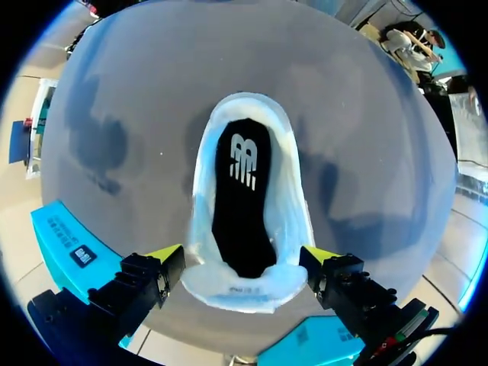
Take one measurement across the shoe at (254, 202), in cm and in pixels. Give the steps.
True span ≈ 9.8 cm
Edges: (193, 195), (306, 209)
Apparent span = √((306 − 193)² + (209 − 195)²) = 114 px
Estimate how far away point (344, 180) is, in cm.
20.8
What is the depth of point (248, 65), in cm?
18.4
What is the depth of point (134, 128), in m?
0.205
